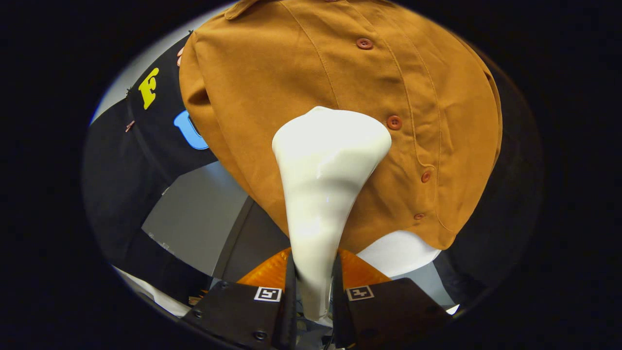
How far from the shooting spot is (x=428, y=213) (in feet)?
0.619

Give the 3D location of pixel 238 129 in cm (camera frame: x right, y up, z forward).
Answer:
(-8.4, 6.5, 15.2)

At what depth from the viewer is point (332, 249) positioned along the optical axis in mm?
116

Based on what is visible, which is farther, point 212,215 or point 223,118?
point 212,215

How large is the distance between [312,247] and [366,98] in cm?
15.5

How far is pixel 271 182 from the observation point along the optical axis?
0.622 ft

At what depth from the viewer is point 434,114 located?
11.4 cm

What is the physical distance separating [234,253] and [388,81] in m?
0.275

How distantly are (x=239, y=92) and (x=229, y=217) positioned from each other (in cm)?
18.3

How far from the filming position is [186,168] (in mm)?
869

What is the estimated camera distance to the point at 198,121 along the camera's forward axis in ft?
0.473

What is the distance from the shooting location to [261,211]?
236mm

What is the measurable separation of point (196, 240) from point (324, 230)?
8.02 inches

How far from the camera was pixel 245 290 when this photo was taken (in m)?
0.061

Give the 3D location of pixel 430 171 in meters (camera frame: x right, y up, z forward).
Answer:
(0.139, 0.014, 0.156)

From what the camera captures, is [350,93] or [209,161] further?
[209,161]

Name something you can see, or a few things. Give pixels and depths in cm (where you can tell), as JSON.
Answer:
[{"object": "white form", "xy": [403, 253]}, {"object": "garment steamer", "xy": [325, 165], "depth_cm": 12.4}]

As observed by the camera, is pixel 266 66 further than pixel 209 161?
No
